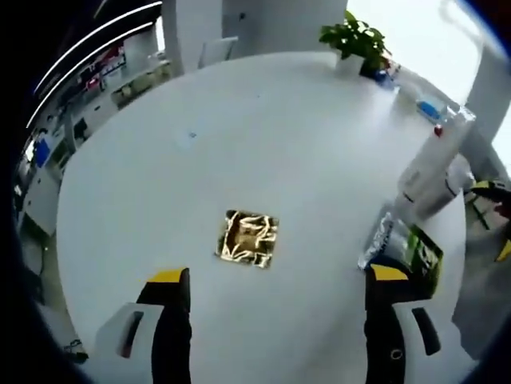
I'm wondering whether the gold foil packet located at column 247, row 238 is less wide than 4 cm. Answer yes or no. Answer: no
